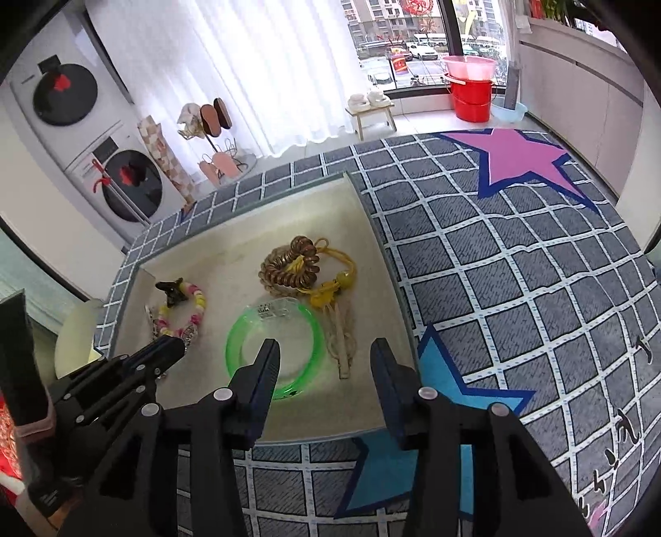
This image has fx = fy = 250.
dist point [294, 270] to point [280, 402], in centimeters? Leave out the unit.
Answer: 10.0
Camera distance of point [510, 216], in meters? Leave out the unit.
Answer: 0.178
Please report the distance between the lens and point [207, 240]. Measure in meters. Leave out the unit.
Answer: 0.259
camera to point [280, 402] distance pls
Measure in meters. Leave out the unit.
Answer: 0.155
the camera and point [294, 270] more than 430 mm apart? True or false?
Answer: False.
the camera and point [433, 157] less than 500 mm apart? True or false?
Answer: True.
